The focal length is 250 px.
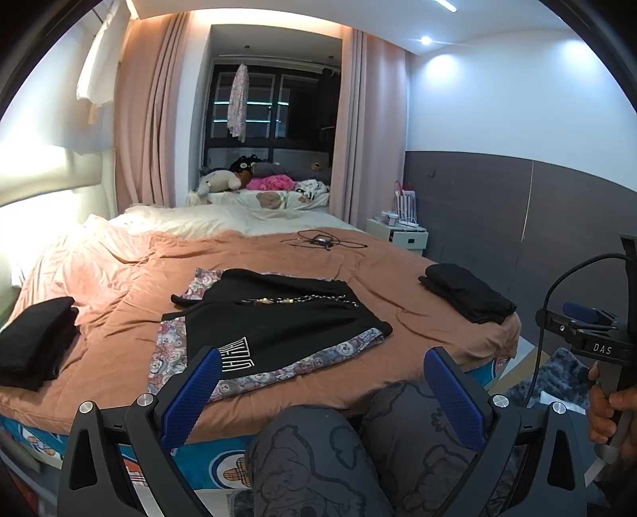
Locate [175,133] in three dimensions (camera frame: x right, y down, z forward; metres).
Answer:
(-1.125, -1.107, 1.423)

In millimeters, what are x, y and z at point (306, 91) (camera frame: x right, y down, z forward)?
(-149, -2156, 2273)

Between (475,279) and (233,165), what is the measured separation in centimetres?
238.9

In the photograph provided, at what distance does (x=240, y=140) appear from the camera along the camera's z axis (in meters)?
2.073

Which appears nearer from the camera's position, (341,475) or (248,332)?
(341,475)

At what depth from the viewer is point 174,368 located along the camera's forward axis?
0.365m

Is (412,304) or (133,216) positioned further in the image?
(133,216)

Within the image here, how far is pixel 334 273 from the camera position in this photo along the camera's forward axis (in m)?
0.843

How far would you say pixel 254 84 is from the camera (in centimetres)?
208.3

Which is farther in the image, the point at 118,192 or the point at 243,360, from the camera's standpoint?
the point at 118,192

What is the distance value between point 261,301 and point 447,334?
1.570ft

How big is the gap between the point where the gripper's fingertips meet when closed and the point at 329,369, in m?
0.322

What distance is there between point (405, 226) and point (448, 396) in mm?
1996

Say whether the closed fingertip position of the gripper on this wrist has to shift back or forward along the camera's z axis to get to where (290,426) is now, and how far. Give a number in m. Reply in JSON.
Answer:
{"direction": "forward", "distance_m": 0.131}

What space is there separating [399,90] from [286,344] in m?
2.407

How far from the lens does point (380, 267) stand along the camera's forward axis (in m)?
0.921

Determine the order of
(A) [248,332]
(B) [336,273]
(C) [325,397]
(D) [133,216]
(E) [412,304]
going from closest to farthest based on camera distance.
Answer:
(C) [325,397], (A) [248,332], (E) [412,304], (B) [336,273], (D) [133,216]

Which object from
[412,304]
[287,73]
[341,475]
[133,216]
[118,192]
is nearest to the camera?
[341,475]

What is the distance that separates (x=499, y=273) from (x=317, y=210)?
4.952 feet

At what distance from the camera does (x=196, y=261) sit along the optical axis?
0.836 metres

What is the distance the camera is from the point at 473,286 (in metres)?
0.668

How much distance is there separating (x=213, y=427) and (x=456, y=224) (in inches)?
74.86

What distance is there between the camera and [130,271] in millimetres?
708

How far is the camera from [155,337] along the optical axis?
0.443 m

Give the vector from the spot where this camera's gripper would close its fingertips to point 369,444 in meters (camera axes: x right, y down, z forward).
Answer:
(0.073, 0.212, 0.158)

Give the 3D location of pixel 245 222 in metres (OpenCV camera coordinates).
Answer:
(-0.437, -0.308, 1.365)

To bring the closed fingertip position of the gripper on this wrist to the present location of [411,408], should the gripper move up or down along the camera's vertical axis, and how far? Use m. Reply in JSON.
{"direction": "down", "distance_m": 0.149}
